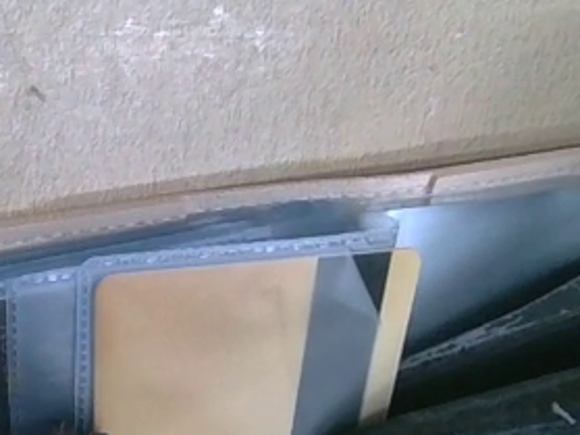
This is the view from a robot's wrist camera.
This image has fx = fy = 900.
> At what distance from the camera does point (321, 279) appear? Use cm. Round it.
around 15 cm
> Check whether the distance from the camera to point (100, 254) exceeds 20 cm.
no
> Which has the lower depth value, point (242, 427) or point (30, 317)?
point (30, 317)
> What is the Euclidean distance between point (227, 169) and point (368, 286)? Use cm. Round it.
around 3 cm
